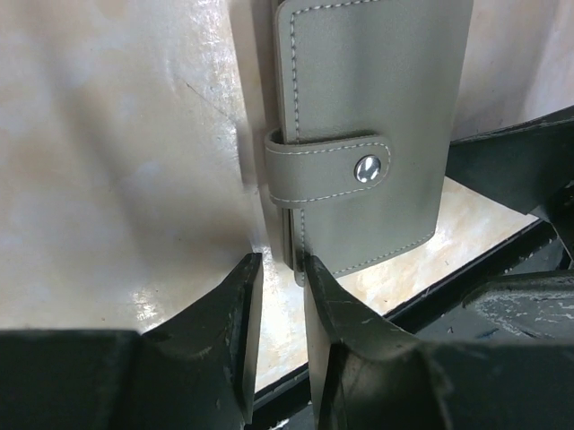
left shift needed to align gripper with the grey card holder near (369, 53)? No
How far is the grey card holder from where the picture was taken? Close to 11.4 centimetres.
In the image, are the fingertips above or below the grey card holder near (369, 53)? In the image, the fingertips are below the grey card holder near (369, 53).
